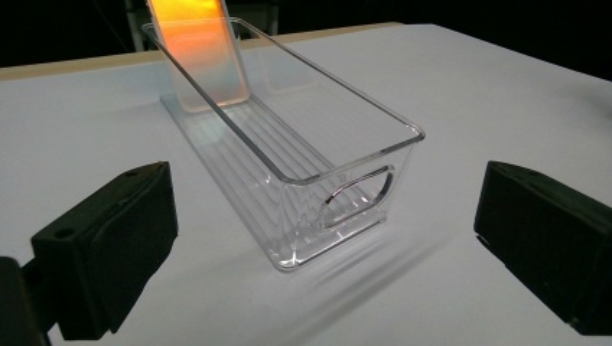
Q1. What depth does the camera see the cut-out handle at x=358, y=196 at?
A1. About 8.0 in.

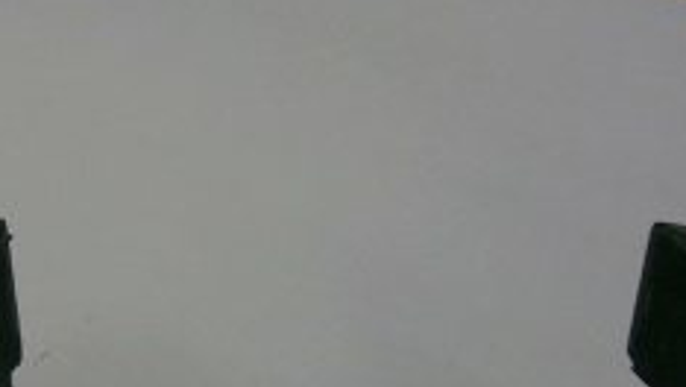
Q2. What depth does the camera see the surface at x=21, y=51 at?
A2. About 12.9 in.

